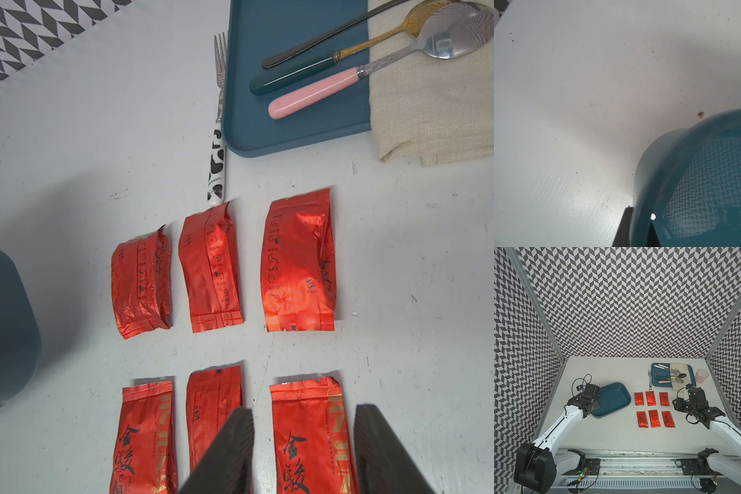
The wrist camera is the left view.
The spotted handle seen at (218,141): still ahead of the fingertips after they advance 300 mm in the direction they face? No.
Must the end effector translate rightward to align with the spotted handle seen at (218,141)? No.
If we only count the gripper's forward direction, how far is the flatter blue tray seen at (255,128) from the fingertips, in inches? 9
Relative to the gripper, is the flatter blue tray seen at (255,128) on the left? Yes.
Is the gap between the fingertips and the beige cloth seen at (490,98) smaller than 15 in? Yes.
